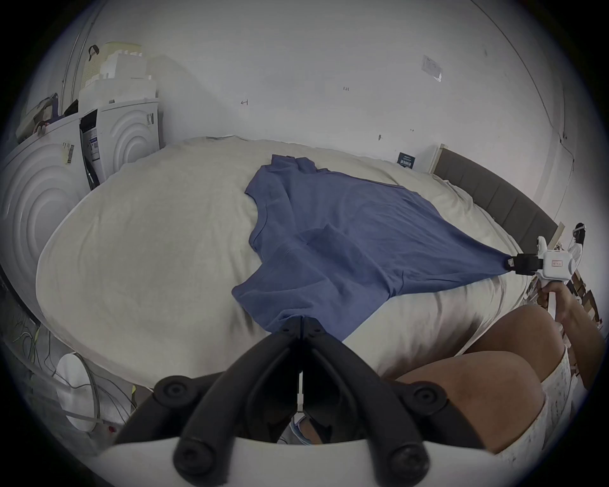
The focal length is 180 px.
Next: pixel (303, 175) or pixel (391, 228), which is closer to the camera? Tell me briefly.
It's pixel (391, 228).
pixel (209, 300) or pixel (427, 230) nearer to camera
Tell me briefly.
Pixel (209, 300) is in front.
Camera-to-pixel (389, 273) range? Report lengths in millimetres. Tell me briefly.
Its depth is about 262 mm.
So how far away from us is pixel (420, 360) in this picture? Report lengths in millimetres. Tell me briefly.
That's 187 mm.
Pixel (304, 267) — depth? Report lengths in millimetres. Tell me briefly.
About 231 mm from the camera.
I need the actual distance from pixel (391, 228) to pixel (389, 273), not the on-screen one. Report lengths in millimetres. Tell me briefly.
My estimate is 148 mm.
